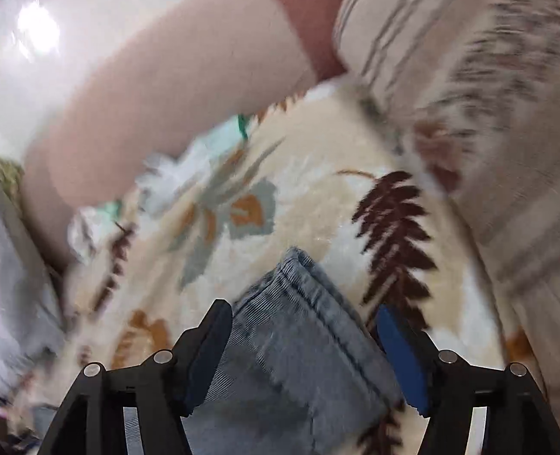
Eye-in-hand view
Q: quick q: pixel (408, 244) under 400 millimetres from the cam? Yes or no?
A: Yes
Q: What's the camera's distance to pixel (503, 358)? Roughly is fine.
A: 101 millimetres
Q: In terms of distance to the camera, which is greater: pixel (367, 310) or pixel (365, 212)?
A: Pixel (365, 212)
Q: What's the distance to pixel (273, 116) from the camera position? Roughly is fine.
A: 301 millimetres
